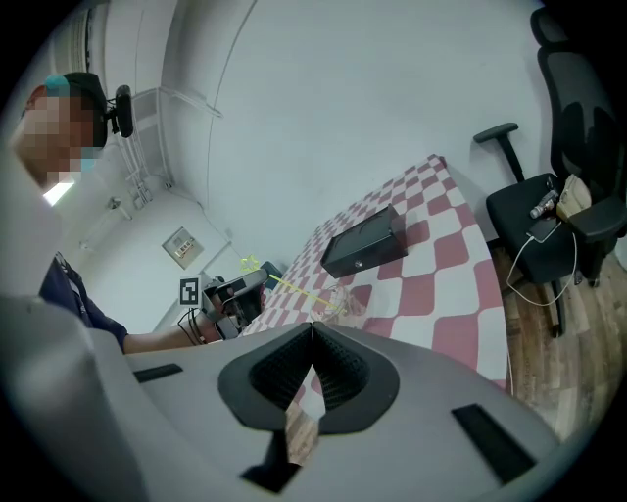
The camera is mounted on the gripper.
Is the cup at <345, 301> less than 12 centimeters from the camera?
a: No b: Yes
a: No
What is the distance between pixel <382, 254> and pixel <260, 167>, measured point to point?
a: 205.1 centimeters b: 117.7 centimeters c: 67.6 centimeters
b: 117.7 centimeters
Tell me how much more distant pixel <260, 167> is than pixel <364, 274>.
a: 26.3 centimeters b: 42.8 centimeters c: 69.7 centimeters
c: 69.7 centimeters
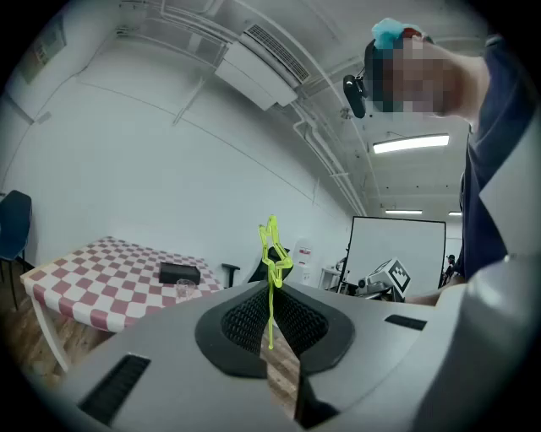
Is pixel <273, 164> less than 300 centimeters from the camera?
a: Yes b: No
a: Yes
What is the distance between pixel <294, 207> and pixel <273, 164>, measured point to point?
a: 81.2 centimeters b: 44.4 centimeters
a: 81.2 centimeters
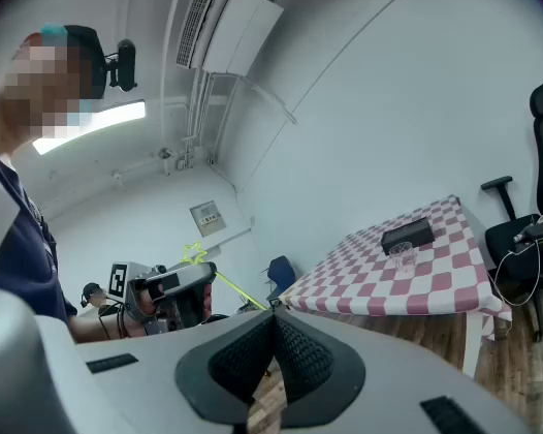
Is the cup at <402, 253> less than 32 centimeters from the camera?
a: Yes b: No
b: No
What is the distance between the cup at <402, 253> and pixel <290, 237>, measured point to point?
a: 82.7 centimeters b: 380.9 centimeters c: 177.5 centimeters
c: 177.5 centimeters
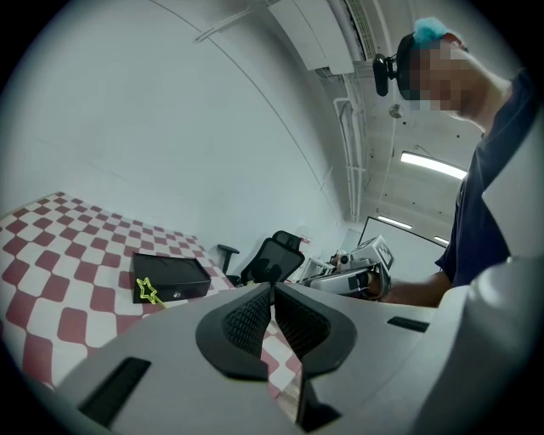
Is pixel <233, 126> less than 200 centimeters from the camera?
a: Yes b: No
a: Yes
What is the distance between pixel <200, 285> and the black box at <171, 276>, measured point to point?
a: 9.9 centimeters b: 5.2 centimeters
a: 9.9 centimeters
